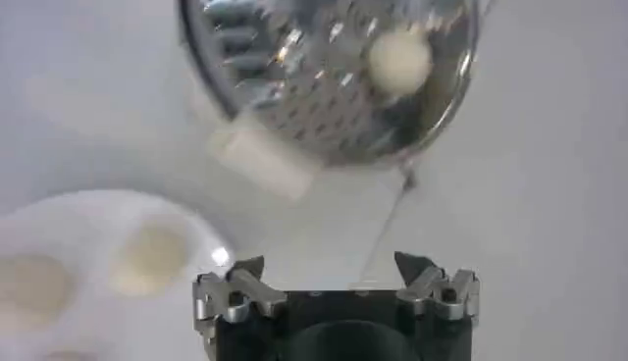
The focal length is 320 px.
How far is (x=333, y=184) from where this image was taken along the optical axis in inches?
20.43

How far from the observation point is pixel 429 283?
13.7 centimetres

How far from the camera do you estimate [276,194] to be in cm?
47.5

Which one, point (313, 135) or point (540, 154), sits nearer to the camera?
point (313, 135)

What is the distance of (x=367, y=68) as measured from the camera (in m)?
0.364

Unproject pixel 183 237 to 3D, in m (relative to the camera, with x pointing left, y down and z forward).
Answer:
(0.170, 0.067, 0.406)

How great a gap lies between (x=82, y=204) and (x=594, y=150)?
59.4 centimetres

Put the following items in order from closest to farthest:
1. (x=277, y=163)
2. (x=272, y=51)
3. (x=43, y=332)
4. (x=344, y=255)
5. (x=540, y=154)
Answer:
(x=277, y=163) → (x=272, y=51) → (x=43, y=332) → (x=540, y=154) → (x=344, y=255)

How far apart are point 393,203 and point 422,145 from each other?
0.274 meters

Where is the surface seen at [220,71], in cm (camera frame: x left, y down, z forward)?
(8.5, -10.0, 28.1)

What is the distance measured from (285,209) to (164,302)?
0.662 feet

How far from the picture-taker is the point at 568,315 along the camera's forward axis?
31.0 centimetres

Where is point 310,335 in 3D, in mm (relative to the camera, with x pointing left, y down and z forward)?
(2, 52, 110)

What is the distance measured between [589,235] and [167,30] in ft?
1.768

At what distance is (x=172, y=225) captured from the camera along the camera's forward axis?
0.397 m

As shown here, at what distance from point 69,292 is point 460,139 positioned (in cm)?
60.7

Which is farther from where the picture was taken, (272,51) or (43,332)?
(43,332)

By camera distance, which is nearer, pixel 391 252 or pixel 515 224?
pixel 515 224

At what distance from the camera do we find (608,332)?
0.283 meters

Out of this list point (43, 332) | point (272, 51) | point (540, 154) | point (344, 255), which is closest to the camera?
point (272, 51)

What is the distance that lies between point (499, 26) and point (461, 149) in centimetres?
29.2

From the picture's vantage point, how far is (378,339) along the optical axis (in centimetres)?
10.6

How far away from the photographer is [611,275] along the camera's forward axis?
0.992 feet
